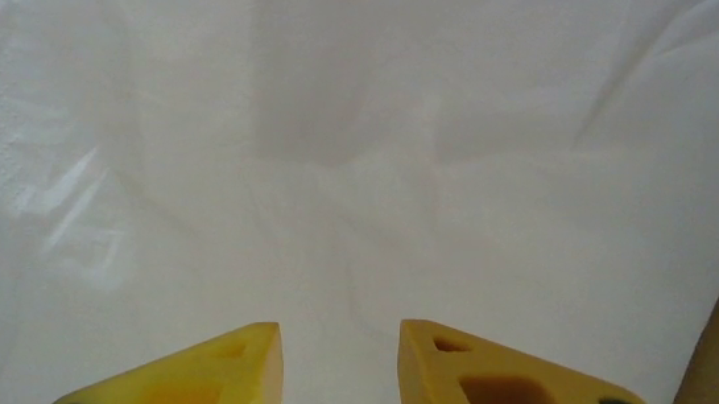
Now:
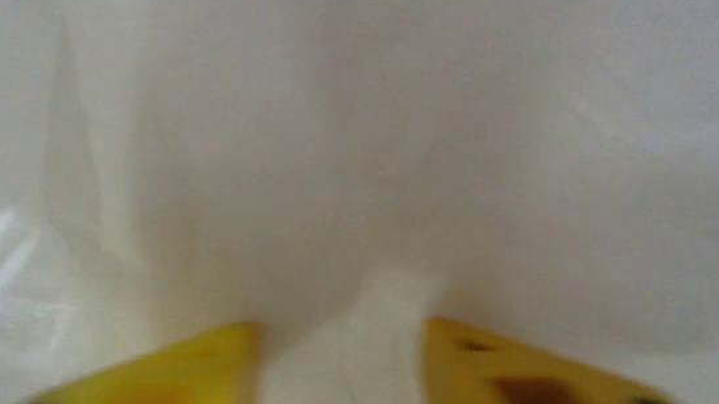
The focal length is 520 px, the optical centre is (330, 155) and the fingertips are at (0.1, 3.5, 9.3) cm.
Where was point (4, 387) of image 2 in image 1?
[73, 291]
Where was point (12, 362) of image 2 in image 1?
[78, 274]
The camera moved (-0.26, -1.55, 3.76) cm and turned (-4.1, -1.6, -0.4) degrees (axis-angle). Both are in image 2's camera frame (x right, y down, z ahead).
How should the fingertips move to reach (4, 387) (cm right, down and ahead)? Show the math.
In image 1: (73, 291)
Lens distortion: small
Without the rotation = (73, 291) rotated by (4.1, 1.6, 0.4) degrees = (94, 249)
Disparity in y = 249 - 387 = -138 px
Pixels from centre = 249 - 155 = 94 px
Depth = (focal length * move down - pixels from centre * move ahead) / disparity = (520 * (-1.55) - 94 * 3.76) / (-138) = (-806 - 353.44) / (-138) = -1159.44 / (-138) = 8.4 cm
Right of the camera = (x - centre x) * depth / focal length = (4 - 330) * 8.4 / 520 = -5.3 cm
Down from the camera = (y - centre y) * depth / focal length = (387 - 155) * 8.4 / 520 = 3.7 cm
From the fingertips = (right, down, depth) - fingertips = (-5.3, 3.7, 8.4) - (0.1, 3.5, 9.3) = (-5.4, 0.2, -0.9) cm
Between the fingers? no
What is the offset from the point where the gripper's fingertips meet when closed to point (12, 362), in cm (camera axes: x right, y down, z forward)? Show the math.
In image 1: (78, 274)
Lens distortion: small
Without the rotation = (78, 274) rotated by (4.1, 1.6, 0.4) degrees = (98, 232)
Disparity in y = 232 - 362 = -130 px
Pixels from centre = 232 - 155 = 77 px
Depth = (focal length * move down - pixels from centre * move ahead) / disparity = (520 * (-1.55) - 77 * 3.76) / (-130) = (-806 - 289.52) / (-130) = -1095.52 / (-130) = 8.4 cm
Right of the camera = (x - centre x) * depth / focal length = (12 - 330) * 8.4 / 520 = -5.1 cm
Down from the camera = (y - centre y) * depth / focal length = (362 - 155) * 8.4 / 520 = 3.3 cm
From the fingertips = (right, down, depth) - fingertips = (-5.1, 3.3, 8.4) - (0.1, 3.5, 9.3) = (-5.2, -0.2, -0.9) cm
Between the fingers? no
